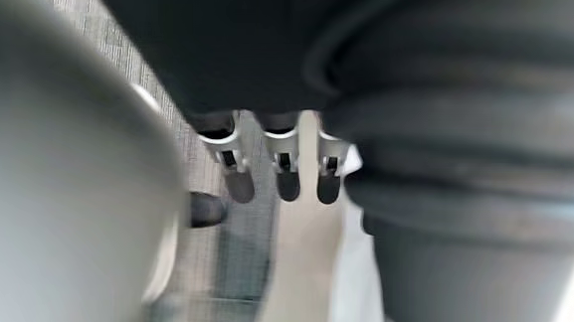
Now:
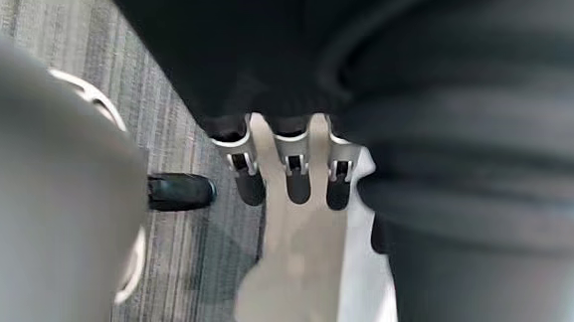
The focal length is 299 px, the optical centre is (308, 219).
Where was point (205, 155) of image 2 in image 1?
hidden
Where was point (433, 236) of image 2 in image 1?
on the gripper
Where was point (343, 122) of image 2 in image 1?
on the gripper
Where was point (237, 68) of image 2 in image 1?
on the gripper
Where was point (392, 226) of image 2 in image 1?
on the gripper
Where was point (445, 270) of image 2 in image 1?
on the gripper
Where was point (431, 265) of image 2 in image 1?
on the gripper
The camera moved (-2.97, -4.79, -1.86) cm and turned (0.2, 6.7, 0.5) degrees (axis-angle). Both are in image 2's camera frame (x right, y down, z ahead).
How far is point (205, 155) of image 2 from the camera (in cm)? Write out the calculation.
In image 1: hidden, so can't triangulate
Depth ≈ 58.9 cm
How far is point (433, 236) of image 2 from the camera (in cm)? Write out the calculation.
In image 1: it moves with the camera, so can't triangulate
Depth ≈ 6.0 cm
